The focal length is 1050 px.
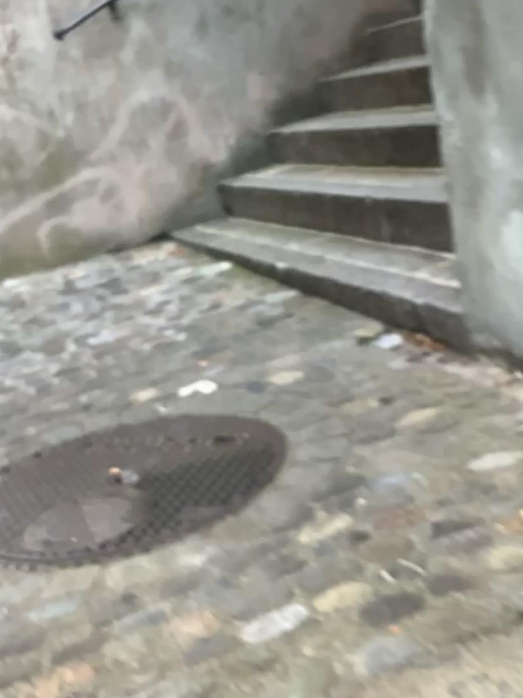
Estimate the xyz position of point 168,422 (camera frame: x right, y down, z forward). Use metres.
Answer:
(-0.22, 0.18, 2.50)

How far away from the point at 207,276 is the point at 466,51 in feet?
6.16

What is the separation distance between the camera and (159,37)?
4.85 metres

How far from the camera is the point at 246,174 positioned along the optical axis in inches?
183

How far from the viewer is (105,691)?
4.79 ft

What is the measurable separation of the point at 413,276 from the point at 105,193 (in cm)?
226

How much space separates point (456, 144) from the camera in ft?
7.46

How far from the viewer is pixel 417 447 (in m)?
2.06

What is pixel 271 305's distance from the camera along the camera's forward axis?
10.9 ft

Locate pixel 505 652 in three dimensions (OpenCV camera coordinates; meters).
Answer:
(0.32, 0.40, 1.38)

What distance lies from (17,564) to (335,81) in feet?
11.2

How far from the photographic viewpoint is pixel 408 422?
2.18 meters

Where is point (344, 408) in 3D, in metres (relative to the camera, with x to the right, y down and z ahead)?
(0.19, 0.13, 2.35)

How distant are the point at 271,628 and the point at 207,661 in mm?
113

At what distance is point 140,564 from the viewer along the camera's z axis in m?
1.82

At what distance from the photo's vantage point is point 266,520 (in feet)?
6.21
